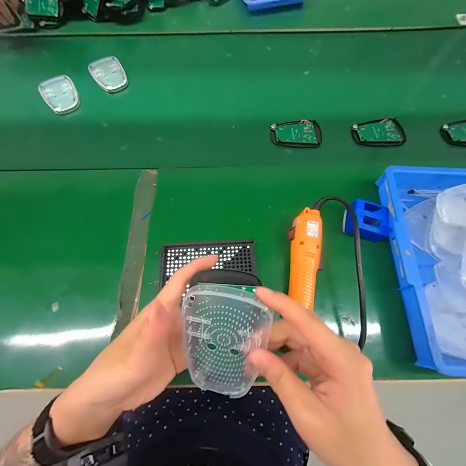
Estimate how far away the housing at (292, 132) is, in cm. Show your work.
Edges: (270, 133), (321, 133)
Real span ≈ 10.0 cm
Apparent span = 321 - 270 = 51 px
Focal length ≈ 230 px
Depth = focal length × real span / apparent span = 230 × 10.0 / 51 = 45.1 cm
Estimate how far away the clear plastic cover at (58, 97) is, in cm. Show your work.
Edges: (51, 78), (68, 113)
Real span ≈ 8.4 cm
Apparent span = √((68 - 51)² + (113 - 78)²) = 39 px
Depth = focal length × real span / apparent span = 230 × 8.4 / 39 = 49.5 cm
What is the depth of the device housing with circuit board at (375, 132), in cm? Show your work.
Edges: (351, 134), (404, 131)
Real span ≈ 10.3 cm
Apparent span = √((404 - 351)² + (134 - 131)²) = 53 px
Depth = focal length × real span / apparent span = 230 × 10.3 / 53 = 44.7 cm
